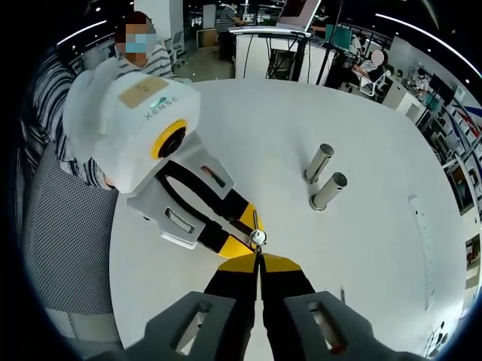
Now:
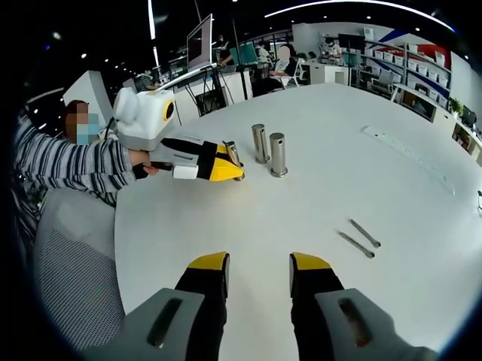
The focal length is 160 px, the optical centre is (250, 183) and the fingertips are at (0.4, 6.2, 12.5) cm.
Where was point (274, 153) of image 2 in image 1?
[326, 189]
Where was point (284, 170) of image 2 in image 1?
[323, 206]
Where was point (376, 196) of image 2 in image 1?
[375, 279]
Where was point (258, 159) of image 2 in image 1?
[306, 175]
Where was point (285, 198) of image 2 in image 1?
[306, 238]
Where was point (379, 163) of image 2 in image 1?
[399, 247]
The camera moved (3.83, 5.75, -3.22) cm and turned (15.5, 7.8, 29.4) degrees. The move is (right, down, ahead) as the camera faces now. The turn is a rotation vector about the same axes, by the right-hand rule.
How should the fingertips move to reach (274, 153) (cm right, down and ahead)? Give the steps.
Same point in image 1: (326, 189)
Lens distortion: small
Corrected for the turn = (326, 189) rotated by (-15.5, -7.8, -29.4) degrees = (307, 198)
Disparity in y = 198 - 153 = 45 px
Pixels from centre = 198 - 183 = 15 px
Depth = (focal length * move down - pixels from centre * move ahead) / disparity = (160 * 5.75 - 15 * (-3.22)) / 45 = (920 - (-48.3)) / 45 = 968.3 / 45 = 21.5 cm
Right of the camera = (x - centre x) * depth / focal length = (274 - 250) * 21.5 / 160 = 3.2 cm
Down from the camera = (y - centre y) * depth / focal length = (153 - 183) * 21.5 / 160 = -4.0 cm
Offset = (right, down, depth) - fingertips = (3.2, -4.0, 21.5) - (0.4, 6.2, 12.5) = (2.8, -10.2, 9.0) cm
Would closing now pinch that exact spot? no
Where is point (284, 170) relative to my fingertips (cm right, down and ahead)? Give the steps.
Same point in image 1: (323, 206)
Lens distortion: small
Corrected for the turn = (323, 206) rotated by (-15.5, -7.8, -29.4) degrees = (314, 214)
Disparity in y = 214 - 170 = 44 px
Pixels from centre = 214 - 183 = 31 px
Depth = (focal length * move down - pixels from centre * move ahead) / disparity = (160 * 5.75 - 31 * (-3.22)) / 44 = (920 - (-99.82)) / 44 = 1019.82 / 44 = 23.2 cm
Right of the camera = (x - centre x) * depth / focal length = (284 - 250) * 23.2 / 160 = 4.9 cm
Down from the camera = (y - centre y) * depth / focal length = (170 - 183) * 23.2 / 160 = -1.9 cm
Offset = (right, down, depth) - fingertips = (4.9, -1.9, 23.2) - (0.4, 6.2, 12.5) = (4.5, -8.1, 10.7) cm
Would closing now pinch that exact spot? no
